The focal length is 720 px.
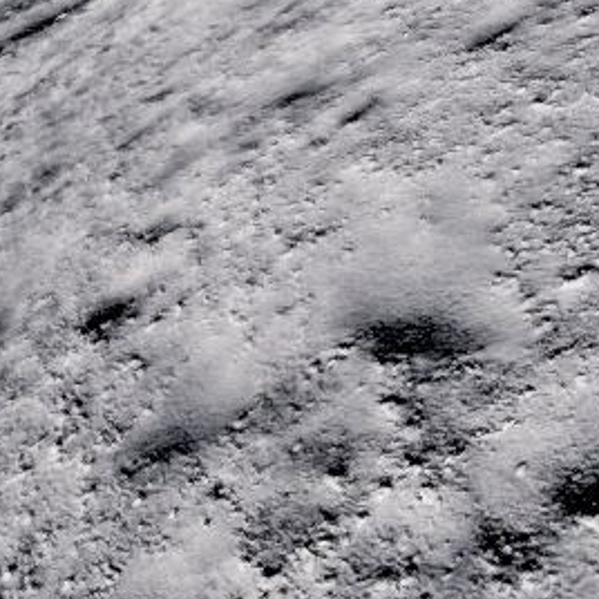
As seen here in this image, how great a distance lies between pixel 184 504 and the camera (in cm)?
429

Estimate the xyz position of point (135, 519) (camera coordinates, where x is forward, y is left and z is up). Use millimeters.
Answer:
(4471, 878, -1170)

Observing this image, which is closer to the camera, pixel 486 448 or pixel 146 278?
pixel 486 448

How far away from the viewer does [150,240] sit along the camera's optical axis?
7.15 m

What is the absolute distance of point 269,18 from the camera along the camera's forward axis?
9.64 meters

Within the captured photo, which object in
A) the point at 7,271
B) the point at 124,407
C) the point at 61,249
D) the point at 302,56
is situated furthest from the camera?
the point at 7,271

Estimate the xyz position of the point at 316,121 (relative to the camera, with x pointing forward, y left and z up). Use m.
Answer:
(6.53, -0.16, 1.67)

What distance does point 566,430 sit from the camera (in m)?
2.99

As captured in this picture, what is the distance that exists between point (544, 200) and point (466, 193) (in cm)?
60

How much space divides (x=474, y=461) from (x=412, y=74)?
387cm

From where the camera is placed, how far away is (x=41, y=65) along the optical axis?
25.3 metres

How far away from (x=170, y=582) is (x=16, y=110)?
18.4 m

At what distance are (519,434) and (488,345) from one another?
1.76ft

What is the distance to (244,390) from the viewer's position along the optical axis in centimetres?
462

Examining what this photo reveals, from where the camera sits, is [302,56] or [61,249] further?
[61,249]

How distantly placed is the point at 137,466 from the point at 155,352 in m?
1.04

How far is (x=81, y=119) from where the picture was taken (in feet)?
42.4

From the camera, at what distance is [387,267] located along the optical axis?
4.46 meters

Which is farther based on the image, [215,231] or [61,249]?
[61,249]

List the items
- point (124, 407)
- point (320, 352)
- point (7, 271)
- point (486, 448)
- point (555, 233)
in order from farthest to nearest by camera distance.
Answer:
point (7, 271) → point (124, 407) → point (320, 352) → point (555, 233) → point (486, 448)

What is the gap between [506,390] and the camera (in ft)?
10.9

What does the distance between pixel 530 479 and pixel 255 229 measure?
3.46 metres

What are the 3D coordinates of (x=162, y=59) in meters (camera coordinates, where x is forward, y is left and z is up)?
(12.11, 2.34, 4.15)
